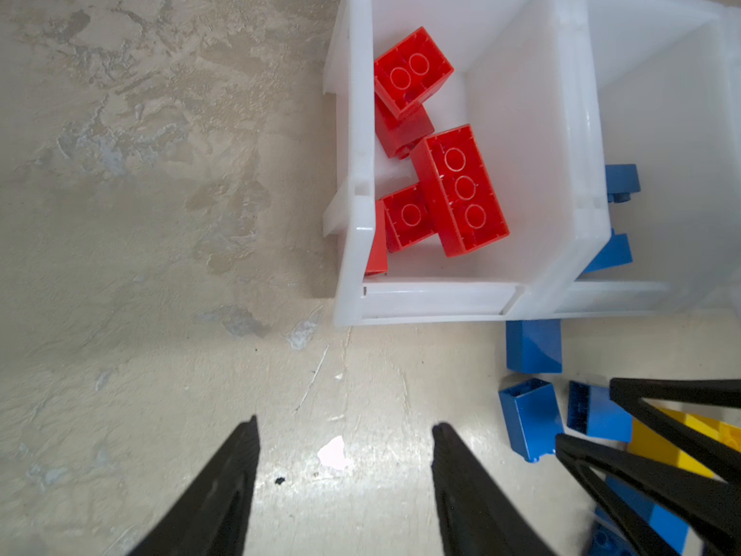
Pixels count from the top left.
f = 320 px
Taking the blue brick at x=533, y=336 as reference, does the red lego at x=409, y=224 lie to the right or left of it in the picture?
left
For the blue brick at x=533, y=336 to reach the location of the red oblong plastic brick at x=463, y=206, what distances along the camera's left/right, up/down and forward/back are needed?
6.0cm left / 7.7cm up / 3.4cm back
Which way does the blue brick at x=533, y=336 have to go in the picture to reach the red lego at x=409, y=224? Up or down?
up
At a 6cm opening, is the red oblong plastic brick at x=463, y=206 narrow enough for the gripper fingers?
yes
